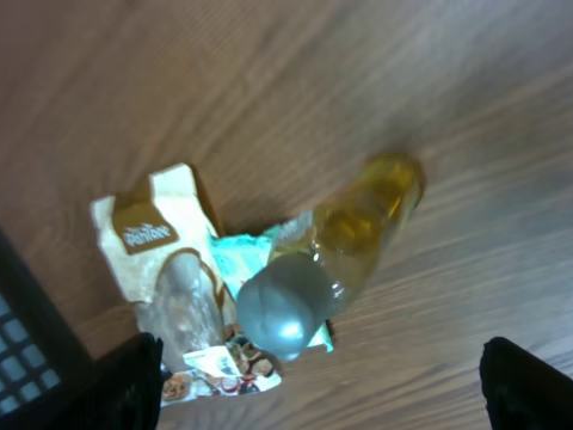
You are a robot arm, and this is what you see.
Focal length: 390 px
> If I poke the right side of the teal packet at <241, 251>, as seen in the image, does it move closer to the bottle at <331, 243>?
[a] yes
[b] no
b
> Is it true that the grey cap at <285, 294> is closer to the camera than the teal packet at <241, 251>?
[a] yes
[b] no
a
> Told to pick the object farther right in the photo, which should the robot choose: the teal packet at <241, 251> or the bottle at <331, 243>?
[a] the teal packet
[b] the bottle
b
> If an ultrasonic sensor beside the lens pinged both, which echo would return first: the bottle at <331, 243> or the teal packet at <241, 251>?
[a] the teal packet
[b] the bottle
b
